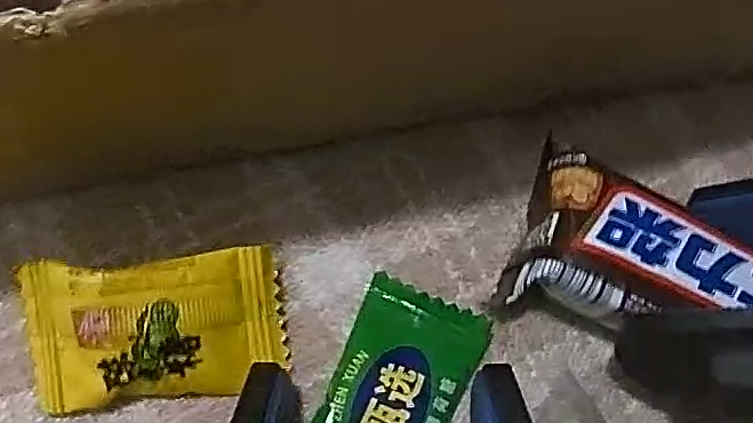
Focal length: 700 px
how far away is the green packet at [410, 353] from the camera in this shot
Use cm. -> 12.9
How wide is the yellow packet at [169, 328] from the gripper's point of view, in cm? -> 2.4
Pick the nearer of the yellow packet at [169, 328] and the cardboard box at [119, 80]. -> cardboard box
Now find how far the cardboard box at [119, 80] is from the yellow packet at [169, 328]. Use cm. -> 4.7
